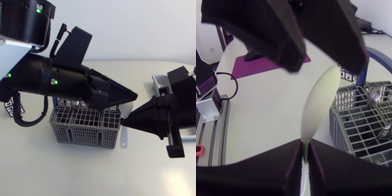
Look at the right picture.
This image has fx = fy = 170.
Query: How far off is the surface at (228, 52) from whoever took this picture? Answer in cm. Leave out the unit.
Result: 99.5
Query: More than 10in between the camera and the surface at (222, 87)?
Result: Yes
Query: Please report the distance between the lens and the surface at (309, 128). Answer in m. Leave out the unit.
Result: 0.087
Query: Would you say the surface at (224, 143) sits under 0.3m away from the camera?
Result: No
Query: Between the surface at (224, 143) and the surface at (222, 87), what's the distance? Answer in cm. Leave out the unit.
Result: 31.0
